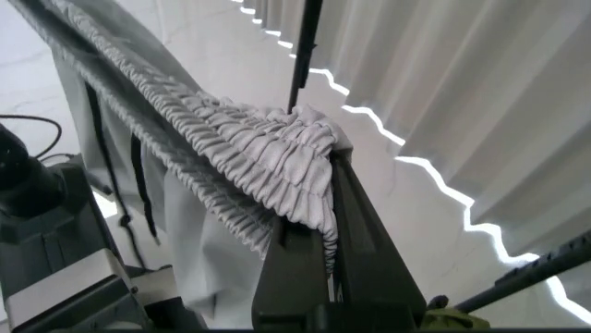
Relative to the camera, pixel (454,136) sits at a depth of 1.271 metres.
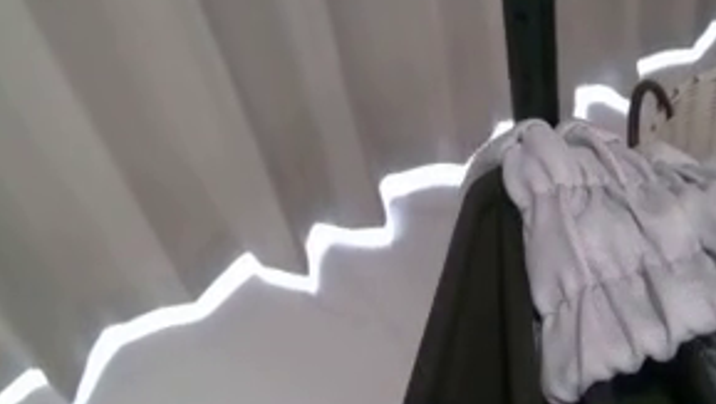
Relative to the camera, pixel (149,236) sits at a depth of 1.377 metres.
